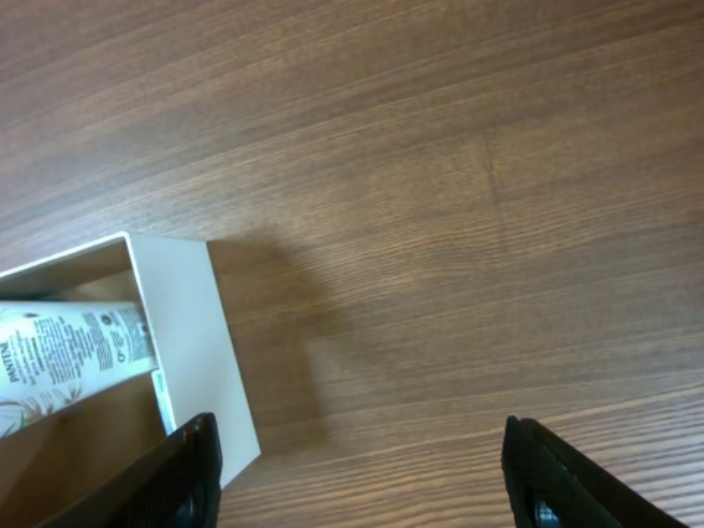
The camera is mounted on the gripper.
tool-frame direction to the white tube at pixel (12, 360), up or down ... down
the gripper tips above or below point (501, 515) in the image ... above
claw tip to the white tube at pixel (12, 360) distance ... 23 cm
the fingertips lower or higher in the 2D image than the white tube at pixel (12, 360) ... lower
